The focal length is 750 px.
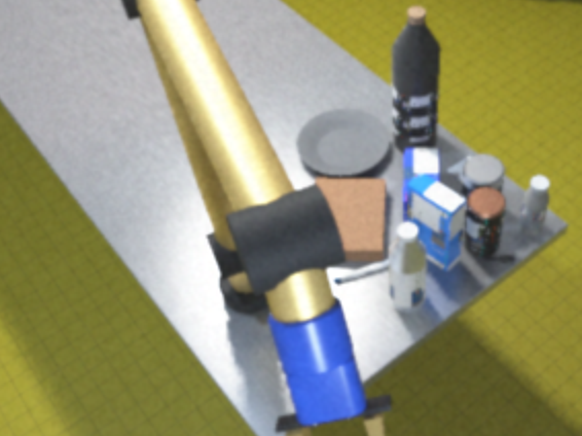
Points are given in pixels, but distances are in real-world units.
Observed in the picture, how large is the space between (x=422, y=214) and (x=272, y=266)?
625 mm

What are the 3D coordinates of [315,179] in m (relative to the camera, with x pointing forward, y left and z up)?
(1.422, -0.049, 0.072)

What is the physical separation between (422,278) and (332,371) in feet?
1.700

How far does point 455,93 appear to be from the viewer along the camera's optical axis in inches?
100.37

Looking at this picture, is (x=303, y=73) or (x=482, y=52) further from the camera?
(x=482, y=52)

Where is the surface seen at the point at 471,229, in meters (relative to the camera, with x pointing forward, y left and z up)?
(1.254, -0.310, -0.019)

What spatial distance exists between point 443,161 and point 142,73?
71.6cm

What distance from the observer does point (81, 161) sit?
1.573m

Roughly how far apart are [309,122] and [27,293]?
113.2 centimetres

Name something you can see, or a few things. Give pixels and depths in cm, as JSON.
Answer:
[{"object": "can", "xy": [484, 221], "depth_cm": 122.0}, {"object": "plate", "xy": [342, 140], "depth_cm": 151.8}, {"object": "box", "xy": [437, 219], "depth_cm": 121.0}, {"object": "bottle", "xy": [535, 206], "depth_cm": 125.6}]

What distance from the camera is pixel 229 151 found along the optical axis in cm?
72.5

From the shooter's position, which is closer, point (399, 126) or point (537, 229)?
point (537, 229)

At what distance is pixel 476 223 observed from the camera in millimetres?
1234

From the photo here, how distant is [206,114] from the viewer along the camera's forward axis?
2.475 ft

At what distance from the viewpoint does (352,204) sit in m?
1.374

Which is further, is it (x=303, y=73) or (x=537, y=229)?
(x=303, y=73)

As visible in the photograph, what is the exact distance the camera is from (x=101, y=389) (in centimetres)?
201.3

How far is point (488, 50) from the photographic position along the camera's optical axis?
2.670m
